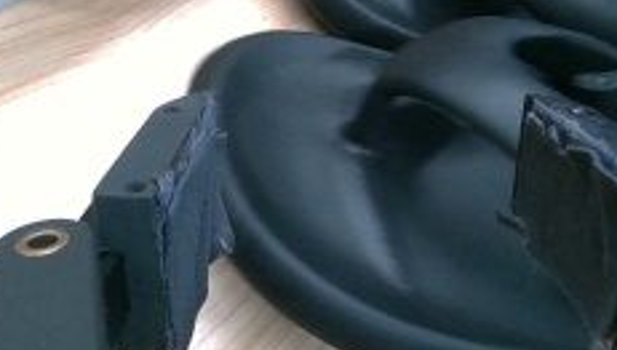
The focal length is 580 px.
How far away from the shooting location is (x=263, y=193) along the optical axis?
172 millimetres

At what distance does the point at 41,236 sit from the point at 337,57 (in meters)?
0.143

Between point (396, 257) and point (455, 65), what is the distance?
0.059 metres

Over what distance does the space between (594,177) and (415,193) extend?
4.11 inches

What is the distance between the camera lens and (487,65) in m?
0.162

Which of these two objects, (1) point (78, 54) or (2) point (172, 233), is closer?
(2) point (172, 233)

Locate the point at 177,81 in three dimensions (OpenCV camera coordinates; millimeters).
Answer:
(-46, -33, 201)

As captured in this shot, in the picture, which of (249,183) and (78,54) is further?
(78,54)

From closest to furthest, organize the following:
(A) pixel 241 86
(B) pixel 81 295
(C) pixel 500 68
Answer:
(B) pixel 81 295, (C) pixel 500 68, (A) pixel 241 86

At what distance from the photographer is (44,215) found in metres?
0.169

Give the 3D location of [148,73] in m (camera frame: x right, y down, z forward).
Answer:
(-0.055, -0.035, 0.199)

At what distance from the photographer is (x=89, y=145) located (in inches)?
7.15

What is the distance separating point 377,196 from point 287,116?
3.8 cm

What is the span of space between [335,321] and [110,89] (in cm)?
10.4

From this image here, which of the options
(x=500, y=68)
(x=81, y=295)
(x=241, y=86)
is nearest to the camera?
(x=81, y=295)

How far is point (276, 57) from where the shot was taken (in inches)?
7.58

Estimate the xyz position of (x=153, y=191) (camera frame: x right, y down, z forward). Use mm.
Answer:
(-19, 2, 73)

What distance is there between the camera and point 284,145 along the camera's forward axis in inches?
7.13

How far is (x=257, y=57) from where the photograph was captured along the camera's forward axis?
0.190m

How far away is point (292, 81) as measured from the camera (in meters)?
0.191

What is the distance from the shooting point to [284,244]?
166 mm

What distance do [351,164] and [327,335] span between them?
52mm

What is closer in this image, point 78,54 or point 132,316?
point 132,316
